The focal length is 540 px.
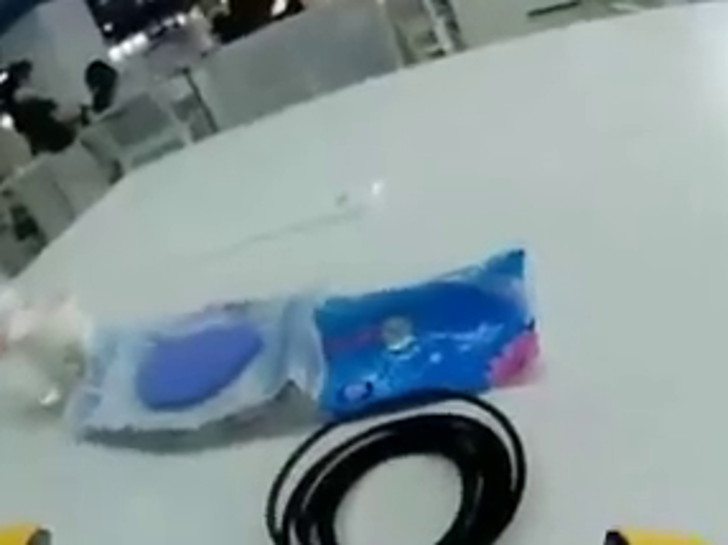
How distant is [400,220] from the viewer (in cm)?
47.4

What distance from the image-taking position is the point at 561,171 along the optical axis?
1.446ft

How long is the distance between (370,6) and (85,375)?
108.8 centimetres

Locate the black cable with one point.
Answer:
[398, 490]

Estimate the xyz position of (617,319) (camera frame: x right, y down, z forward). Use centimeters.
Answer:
(14.2, 2.5, 27.8)

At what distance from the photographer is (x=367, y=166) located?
0.619 meters

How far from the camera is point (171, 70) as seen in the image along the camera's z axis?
346.4 centimetres

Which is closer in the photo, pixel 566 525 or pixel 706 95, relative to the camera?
pixel 566 525

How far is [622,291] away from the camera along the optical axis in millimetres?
294

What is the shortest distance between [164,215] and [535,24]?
3092 millimetres

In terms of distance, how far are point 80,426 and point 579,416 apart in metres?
0.361

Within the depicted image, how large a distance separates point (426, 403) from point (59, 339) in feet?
0.936

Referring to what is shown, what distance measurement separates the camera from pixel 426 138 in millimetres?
624

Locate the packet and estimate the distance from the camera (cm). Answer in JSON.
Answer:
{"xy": [301, 355], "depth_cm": 30.9}

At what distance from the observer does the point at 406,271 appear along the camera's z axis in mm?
400

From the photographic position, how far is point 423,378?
283mm

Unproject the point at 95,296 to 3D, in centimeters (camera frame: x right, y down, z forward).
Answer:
(-33.1, 2.8, 60.9)

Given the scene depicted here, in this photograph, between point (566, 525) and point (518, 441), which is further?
point (518, 441)
